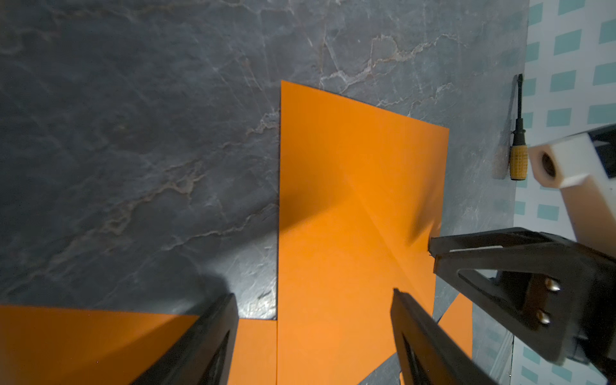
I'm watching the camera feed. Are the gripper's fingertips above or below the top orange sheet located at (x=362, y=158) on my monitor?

below

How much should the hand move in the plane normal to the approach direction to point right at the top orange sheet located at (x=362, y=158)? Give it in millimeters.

right 34 millimeters, up 39 millimeters

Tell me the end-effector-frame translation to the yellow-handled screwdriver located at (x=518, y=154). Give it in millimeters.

right 345 millimeters, down 28 millimeters, forward 279 millimeters

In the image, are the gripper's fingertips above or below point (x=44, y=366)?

above

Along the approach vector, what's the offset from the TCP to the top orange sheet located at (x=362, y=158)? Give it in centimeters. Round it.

7 centimeters

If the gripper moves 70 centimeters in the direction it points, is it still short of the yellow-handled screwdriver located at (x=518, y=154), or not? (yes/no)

no

